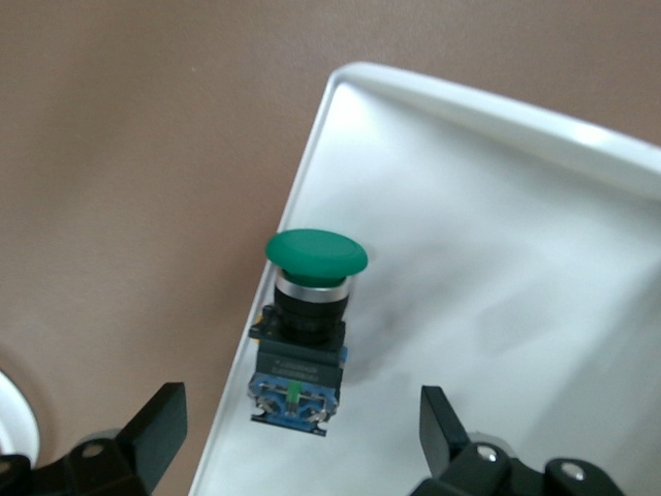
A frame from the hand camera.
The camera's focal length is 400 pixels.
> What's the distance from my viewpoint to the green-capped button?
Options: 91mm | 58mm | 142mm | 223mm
142mm
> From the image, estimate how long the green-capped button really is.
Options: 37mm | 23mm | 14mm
37mm
